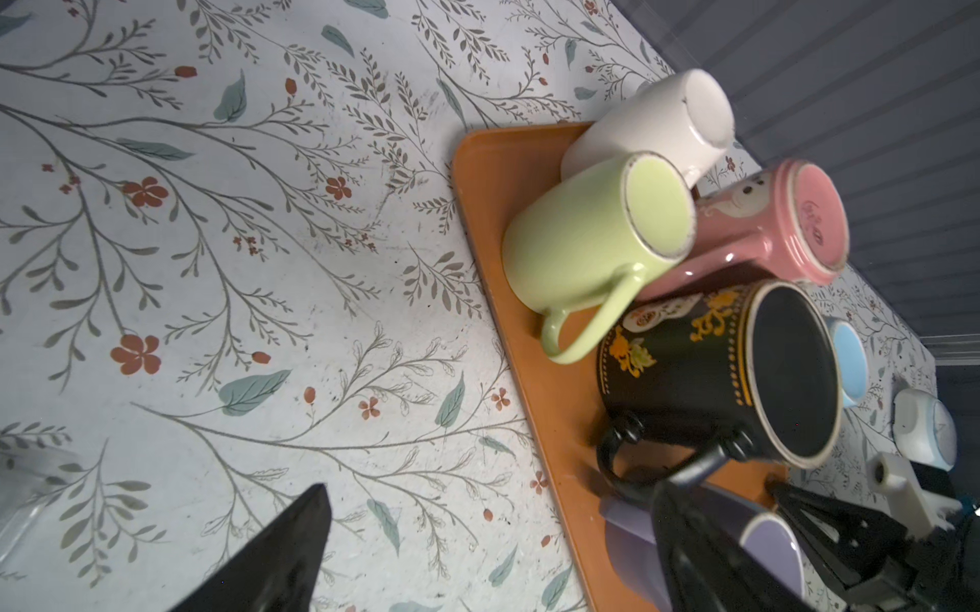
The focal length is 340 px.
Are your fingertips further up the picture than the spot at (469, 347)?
no
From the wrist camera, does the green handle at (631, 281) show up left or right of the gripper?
right
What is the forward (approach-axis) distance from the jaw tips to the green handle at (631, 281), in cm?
11.6 cm
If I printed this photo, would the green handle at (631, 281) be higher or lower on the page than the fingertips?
higher
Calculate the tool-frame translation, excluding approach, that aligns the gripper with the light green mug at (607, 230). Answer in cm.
right 6.6 cm, up 3.8 cm
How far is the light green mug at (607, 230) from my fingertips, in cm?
14.5 cm
